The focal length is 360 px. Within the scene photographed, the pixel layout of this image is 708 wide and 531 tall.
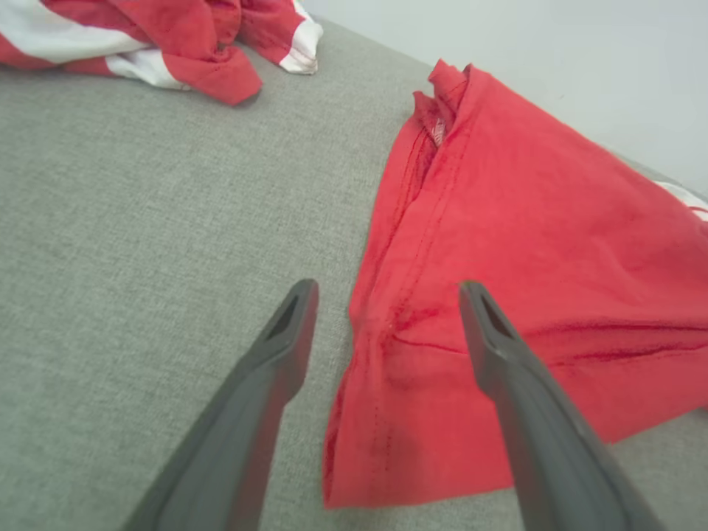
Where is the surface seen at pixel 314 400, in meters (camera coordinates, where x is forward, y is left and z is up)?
(0.131, 0.015, -0.050)

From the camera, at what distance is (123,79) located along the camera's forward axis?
197mm

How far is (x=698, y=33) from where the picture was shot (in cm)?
45.5

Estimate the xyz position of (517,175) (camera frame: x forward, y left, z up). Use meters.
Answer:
(0.207, -0.097, 0.054)

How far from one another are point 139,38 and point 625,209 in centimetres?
28.6

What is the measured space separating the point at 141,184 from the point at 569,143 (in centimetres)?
24.3

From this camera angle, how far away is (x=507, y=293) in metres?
0.168

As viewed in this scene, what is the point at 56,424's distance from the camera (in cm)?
10.9

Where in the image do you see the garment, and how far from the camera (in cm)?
(552, 243), 18.7 cm

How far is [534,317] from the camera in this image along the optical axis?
0.160 m

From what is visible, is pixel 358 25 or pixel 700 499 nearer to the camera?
pixel 700 499

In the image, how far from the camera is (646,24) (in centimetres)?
46.3

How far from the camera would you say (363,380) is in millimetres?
127

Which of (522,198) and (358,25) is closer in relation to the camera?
(522,198)

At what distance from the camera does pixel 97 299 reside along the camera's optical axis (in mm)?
131

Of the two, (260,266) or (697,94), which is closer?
(260,266)

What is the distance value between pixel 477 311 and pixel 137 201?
14.6cm

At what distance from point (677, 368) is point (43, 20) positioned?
354mm
